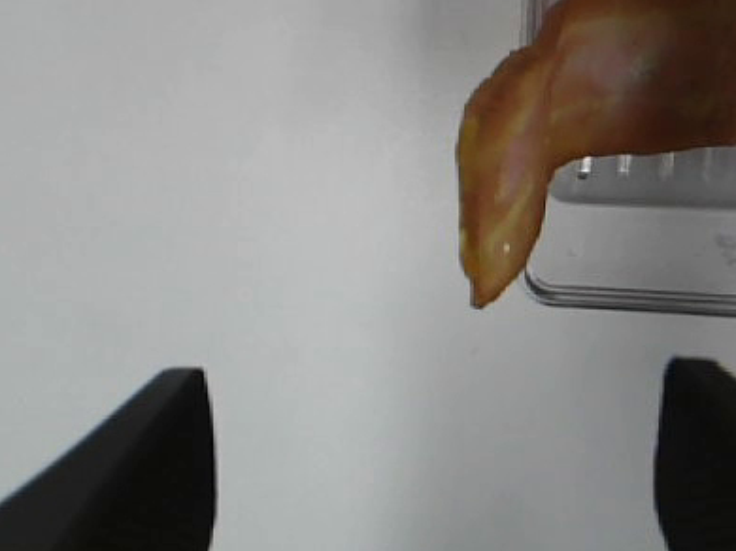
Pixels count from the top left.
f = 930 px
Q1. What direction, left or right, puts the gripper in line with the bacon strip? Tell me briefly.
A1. Right, judging by the image.

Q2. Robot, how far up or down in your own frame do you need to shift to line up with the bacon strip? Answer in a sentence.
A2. Moving 0.6 inches up aligns it.

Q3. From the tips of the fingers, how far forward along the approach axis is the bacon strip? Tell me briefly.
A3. Around 5.0 inches to go.

